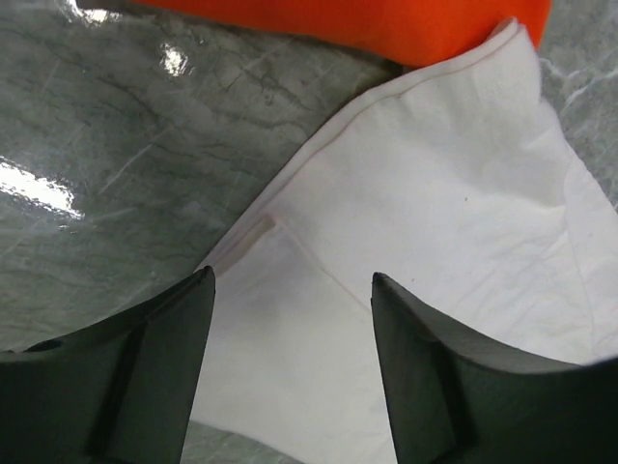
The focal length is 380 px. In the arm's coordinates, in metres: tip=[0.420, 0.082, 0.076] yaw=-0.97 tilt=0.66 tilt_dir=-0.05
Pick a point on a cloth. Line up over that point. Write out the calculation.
Cloth: at (445, 184)
Going straight down, the gripper lands at: (248, 229)
Gap right in the picture ≈ 0.131 m
Gap up in the picture ≈ 0.014 m
Picture right, in the arm's axes = (cos(yaw), sin(yaw)) = (cos(-0.97), sin(-0.97)) = (0.565, -0.825)
Picture up, in the arm's axes = (-sin(yaw), cos(yaw)) = (0.825, 0.565)
Move = gap right * picture right + gap up * picture up = 0.131 * (0.565, -0.825) + 0.014 * (0.825, 0.565) = (0.086, -0.100) m
Target = tip + move = (0.420, 0.082) + (0.086, -0.100) = (0.506, -0.018) m
Distance to move = sqrt(0.086^2 + (-0.100)^2) = 0.132 m
Lined up already (within 0.02 m)? 0.132 >= 0.02, so no
